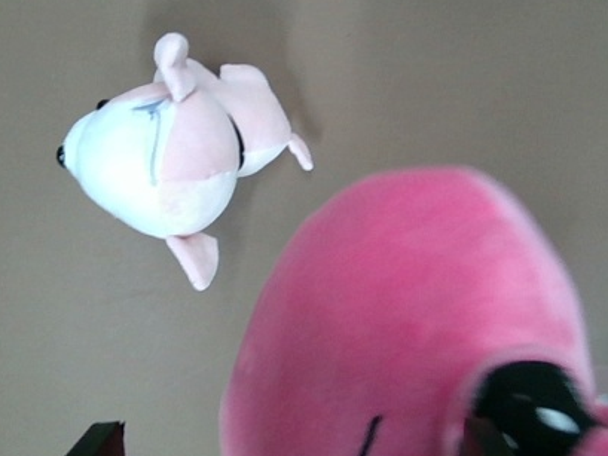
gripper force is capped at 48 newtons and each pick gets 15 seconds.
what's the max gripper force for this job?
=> the gripper force is capped at 48 newtons.
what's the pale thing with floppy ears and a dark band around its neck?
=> a plush animal, maybe a dog
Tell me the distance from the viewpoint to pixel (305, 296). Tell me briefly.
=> Maybe 6.8 in.
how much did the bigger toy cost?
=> i can't tell its price from the photo.
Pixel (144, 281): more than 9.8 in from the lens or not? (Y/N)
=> Y
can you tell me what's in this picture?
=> a pale pink and white stuffed animal lies on a plain grayish-brown surface, with a large bright pink plush close to the camera and a bit of something dark at the bottom edge.
